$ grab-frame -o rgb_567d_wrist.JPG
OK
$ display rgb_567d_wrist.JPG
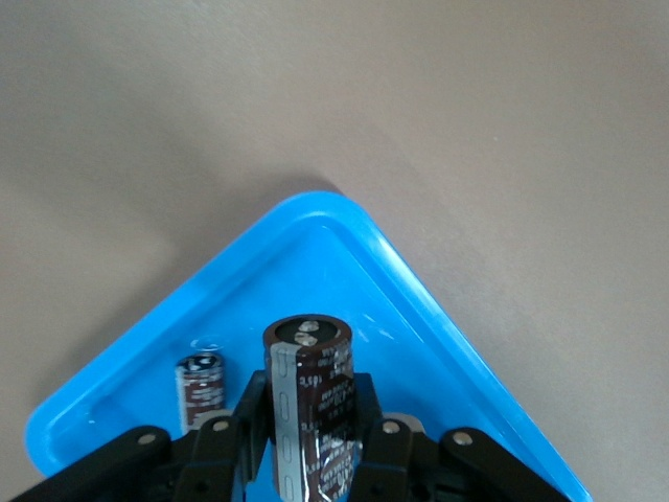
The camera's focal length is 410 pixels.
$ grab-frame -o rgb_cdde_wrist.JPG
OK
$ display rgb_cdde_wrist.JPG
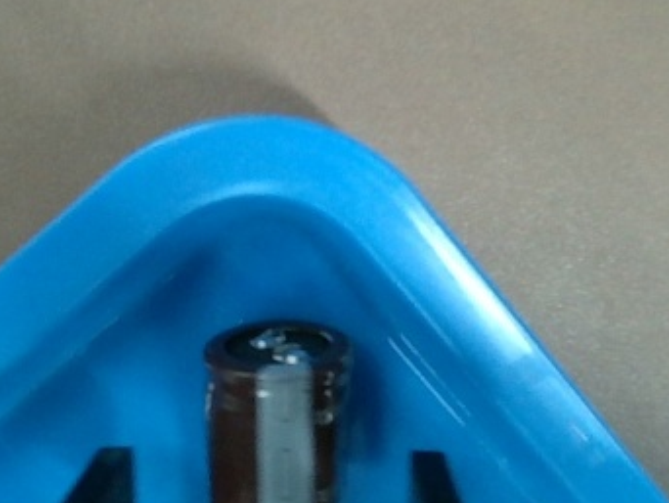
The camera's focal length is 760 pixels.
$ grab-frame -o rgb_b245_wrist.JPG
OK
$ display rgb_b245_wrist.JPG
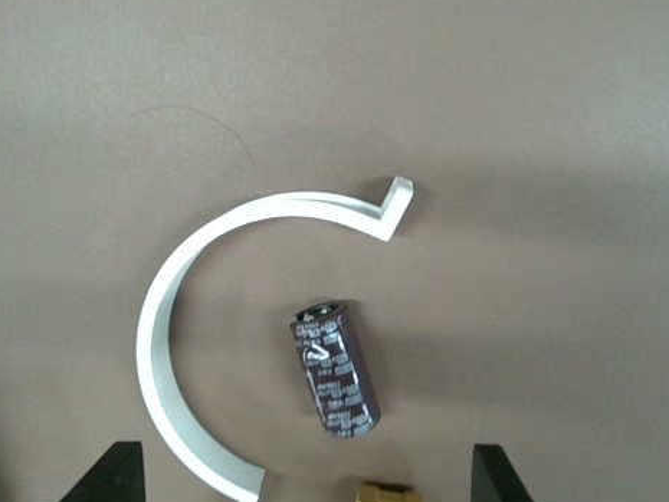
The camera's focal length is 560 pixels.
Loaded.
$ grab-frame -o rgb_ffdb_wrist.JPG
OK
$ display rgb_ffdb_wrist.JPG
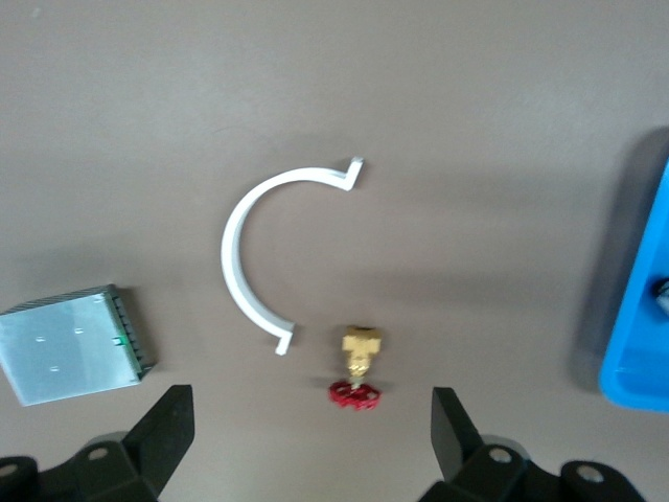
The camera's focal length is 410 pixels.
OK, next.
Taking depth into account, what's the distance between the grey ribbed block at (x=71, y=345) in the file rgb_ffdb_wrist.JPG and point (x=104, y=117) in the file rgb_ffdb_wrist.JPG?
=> Around 21.8 cm
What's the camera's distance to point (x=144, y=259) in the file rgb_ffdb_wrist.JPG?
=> Around 40.0 cm
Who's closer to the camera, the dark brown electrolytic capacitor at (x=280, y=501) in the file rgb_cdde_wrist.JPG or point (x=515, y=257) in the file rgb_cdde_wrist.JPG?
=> The dark brown electrolytic capacitor at (x=280, y=501) in the file rgb_cdde_wrist.JPG
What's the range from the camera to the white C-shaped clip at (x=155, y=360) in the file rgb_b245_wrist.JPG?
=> Around 27.7 cm
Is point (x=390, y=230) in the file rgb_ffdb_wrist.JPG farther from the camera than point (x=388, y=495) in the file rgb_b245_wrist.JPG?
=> Yes
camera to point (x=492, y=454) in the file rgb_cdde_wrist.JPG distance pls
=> Around 17.7 cm
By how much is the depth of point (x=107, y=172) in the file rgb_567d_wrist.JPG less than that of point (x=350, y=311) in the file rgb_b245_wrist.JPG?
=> 4.1 cm
